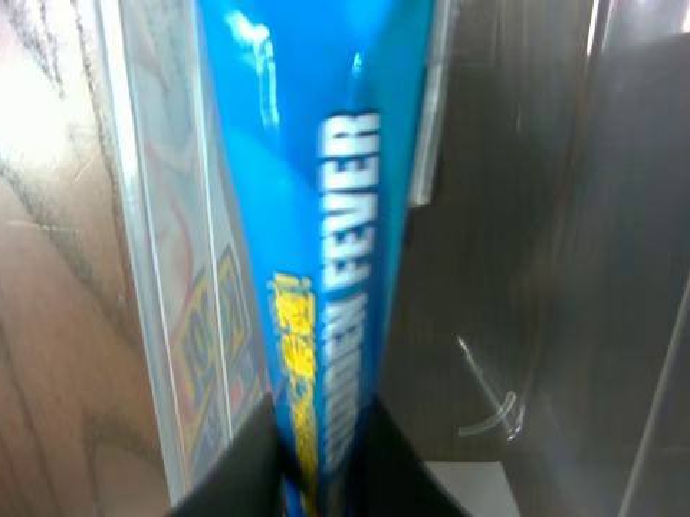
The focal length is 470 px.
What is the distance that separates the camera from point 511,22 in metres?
0.163

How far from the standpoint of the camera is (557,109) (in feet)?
0.568

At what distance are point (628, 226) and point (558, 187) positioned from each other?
1.33 inches

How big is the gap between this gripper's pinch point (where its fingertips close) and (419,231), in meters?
0.109

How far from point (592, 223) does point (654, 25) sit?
71 millimetres

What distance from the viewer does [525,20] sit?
163 mm

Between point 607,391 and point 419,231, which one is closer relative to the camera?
point 419,231

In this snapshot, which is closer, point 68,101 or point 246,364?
point 68,101

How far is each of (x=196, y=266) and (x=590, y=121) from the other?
16.0 centimetres

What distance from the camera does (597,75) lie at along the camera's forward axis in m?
0.169

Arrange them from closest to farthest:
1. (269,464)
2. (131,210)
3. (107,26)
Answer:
1. (269,464)
2. (107,26)
3. (131,210)

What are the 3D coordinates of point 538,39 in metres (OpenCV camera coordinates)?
(0.067, -0.076, 0.165)

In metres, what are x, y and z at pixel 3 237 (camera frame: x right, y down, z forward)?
(-0.143, -0.009, 0.187)

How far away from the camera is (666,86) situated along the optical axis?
0.562 feet

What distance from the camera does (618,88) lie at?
171 millimetres

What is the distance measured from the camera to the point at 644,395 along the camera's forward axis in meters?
0.217

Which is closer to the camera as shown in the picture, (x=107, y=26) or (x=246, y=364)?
(x=107, y=26)

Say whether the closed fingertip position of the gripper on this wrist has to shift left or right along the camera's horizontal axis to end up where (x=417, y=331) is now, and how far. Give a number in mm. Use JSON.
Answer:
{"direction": "right", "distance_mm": 37}

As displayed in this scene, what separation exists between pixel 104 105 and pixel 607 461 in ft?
0.897

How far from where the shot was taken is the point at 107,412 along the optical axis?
0.218 meters

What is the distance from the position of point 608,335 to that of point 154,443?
0.216 meters

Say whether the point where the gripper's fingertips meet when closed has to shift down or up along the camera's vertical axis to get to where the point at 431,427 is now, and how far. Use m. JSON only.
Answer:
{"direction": "down", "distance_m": 0.045}

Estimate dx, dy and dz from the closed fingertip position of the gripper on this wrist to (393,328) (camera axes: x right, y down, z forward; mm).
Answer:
(26, -4, 108)

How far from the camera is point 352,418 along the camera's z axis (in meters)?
0.066

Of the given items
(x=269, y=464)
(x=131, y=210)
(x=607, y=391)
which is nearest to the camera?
(x=269, y=464)

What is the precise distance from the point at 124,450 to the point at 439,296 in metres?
0.171

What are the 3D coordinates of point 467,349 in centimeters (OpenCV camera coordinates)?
(5.3, 4.0, 20.7)
